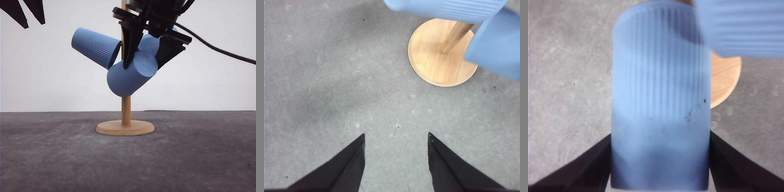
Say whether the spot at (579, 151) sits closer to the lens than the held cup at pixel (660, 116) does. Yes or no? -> No
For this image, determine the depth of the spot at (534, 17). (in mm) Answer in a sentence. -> The image puts the spot at (534, 17) at a depth of 332 millimetres.
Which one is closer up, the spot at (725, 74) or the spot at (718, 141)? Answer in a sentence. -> Measured from the camera, the closer of the spot at (725, 74) and the spot at (718, 141) is the spot at (718, 141).
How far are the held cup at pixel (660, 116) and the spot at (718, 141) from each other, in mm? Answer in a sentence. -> Taking depth into account, the held cup at pixel (660, 116) and the spot at (718, 141) are 36 millimetres apart.
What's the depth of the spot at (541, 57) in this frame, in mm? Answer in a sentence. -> The z-distance from the camera to the spot at (541, 57) is 314 millimetres.
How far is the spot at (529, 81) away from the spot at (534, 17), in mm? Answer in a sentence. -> A straight line from the spot at (529, 81) to the spot at (534, 17) would be 122 millimetres long.
